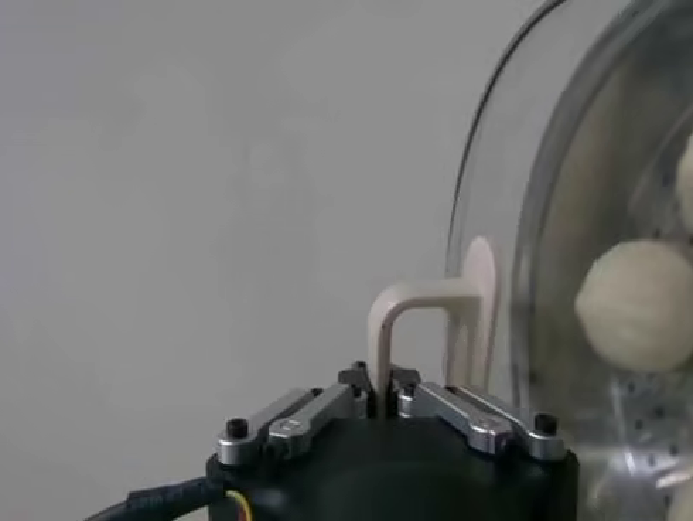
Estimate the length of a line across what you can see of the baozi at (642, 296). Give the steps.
True span ≈ 7.3 cm
Edges: (628, 368), (653, 242)
Span in pixels = √((653 − 628)² + (368 − 242)²) = 128 px
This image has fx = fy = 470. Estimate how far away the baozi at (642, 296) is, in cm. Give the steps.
Depth = focal length × true span ÷ span in pixels = 470 × 7.3 ÷ 128 = 26.8 cm
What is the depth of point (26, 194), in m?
0.49
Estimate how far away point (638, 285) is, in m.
0.25
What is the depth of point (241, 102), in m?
0.48
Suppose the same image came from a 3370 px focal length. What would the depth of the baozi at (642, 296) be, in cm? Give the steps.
Depth = focal length × true span ÷ span in pixels = 3370 × 7.3 ÷ 128 = 192.2 cm
